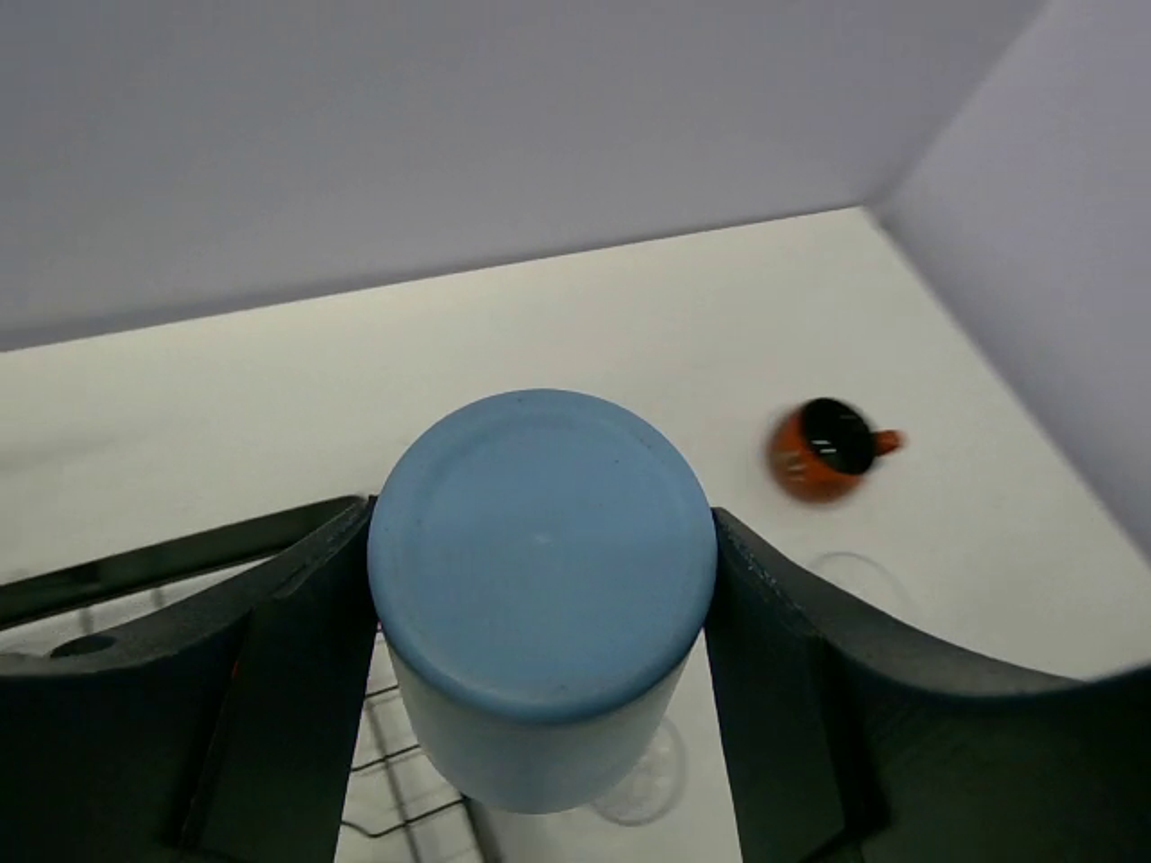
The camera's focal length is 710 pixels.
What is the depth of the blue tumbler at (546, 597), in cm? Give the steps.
True span ≈ 5.6 cm
Edge pixels: (389, 644), (714, 547)
Apparent span = √((714 - 389)² + (644 - 547)²) = 339 px
Depth = focal length · true span / apparent span = 710 · 5.6 / 339 = 11.7 cm
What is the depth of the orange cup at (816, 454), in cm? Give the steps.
True span ≈ 9.0 cm
Edge pixels: (782, 486), (861, 415)
Apparent span = √((861 - 782)² + (486 - 415)²) = 106 px
Depth = focal length · true span / apparent span = 710 · 9.0 / 106 = 60.3 cm
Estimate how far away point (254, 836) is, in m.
0.08
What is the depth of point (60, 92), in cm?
36.2
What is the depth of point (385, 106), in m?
0.45
